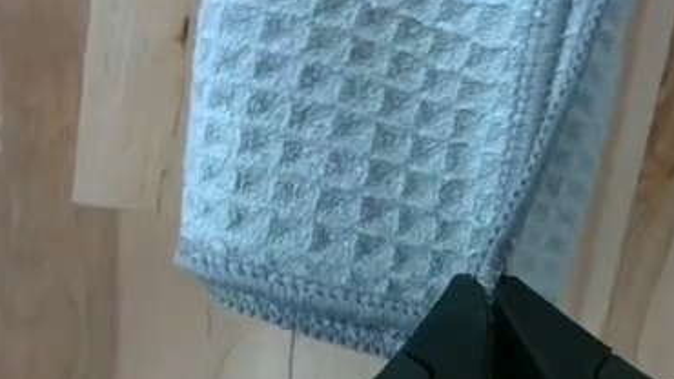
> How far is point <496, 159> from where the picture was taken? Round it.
Roughly 12 centimetres.
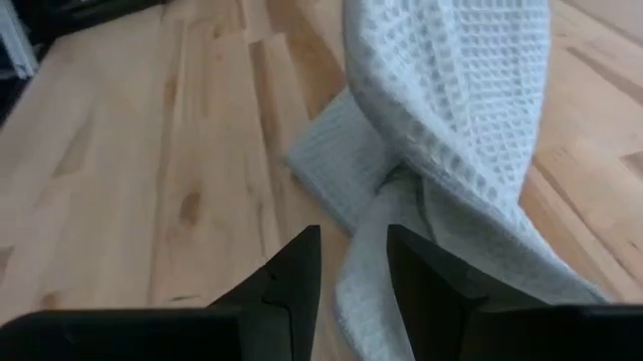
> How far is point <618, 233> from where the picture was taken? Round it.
Roughly 18 centimetres.
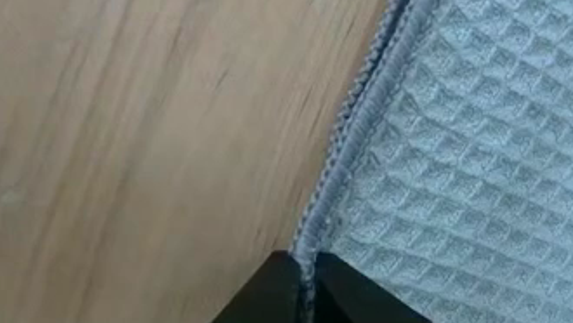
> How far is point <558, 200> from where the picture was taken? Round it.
Roughly 14 centimetres.
